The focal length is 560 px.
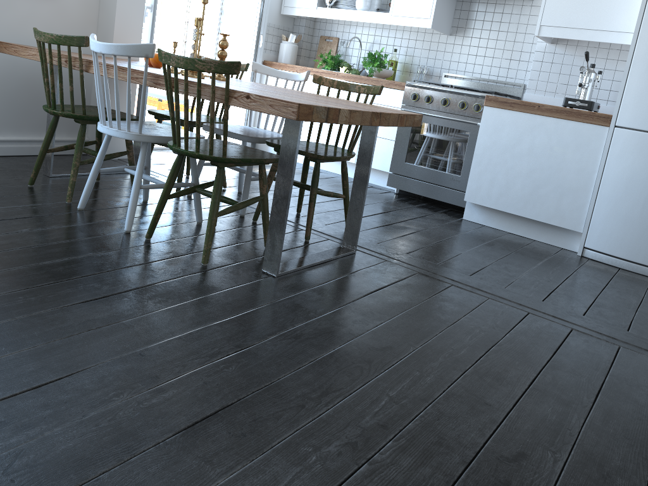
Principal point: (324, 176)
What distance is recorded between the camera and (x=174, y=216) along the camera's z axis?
286 centimetres

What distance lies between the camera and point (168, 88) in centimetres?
229

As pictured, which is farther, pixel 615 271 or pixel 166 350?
pixel 615 271

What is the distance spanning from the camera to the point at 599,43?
3.96 meters

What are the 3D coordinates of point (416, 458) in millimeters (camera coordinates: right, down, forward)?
(214, 652, 1289)

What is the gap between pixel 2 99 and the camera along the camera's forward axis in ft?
11.4

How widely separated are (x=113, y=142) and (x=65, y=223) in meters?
1.58

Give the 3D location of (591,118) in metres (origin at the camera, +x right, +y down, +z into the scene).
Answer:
(1.62, -0.35, 3.37)

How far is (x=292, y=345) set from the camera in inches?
67.8

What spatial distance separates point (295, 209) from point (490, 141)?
1.40 m

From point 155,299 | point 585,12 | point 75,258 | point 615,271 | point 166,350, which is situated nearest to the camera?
point 166,350

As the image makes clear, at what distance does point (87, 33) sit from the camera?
12.5ft

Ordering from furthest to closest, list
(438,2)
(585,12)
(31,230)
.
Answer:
(438,2) → (585,12) → (31,230)

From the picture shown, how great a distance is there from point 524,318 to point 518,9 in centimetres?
295

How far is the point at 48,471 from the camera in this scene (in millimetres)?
1066

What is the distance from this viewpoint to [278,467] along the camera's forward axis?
1183 millimetres

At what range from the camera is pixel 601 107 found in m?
3.96

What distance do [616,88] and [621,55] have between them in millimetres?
232

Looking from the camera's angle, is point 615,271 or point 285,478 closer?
point 285,478

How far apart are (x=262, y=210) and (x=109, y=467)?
1.51m

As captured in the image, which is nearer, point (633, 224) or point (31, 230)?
point (31, 230)

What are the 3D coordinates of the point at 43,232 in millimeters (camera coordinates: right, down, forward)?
(-1169, 233, 2321)

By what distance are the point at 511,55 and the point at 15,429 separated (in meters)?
4.20
